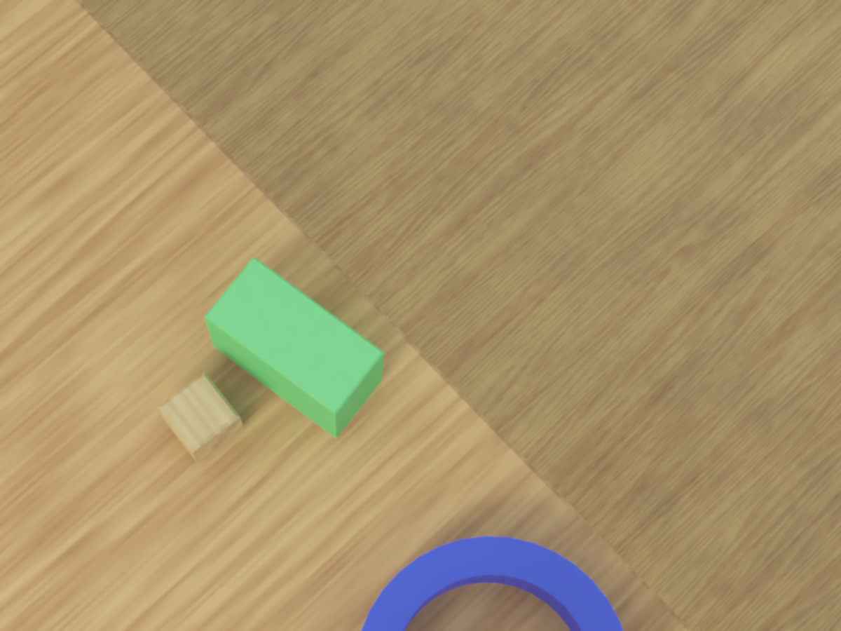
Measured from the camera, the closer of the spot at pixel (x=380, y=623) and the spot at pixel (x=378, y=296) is the spot at pixel (x=380, y=623).
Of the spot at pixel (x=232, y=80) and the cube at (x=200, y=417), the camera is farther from the spot at pixel (x=232, y=80).
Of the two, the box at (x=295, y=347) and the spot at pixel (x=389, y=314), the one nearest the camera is the box at (x=295, y=347).
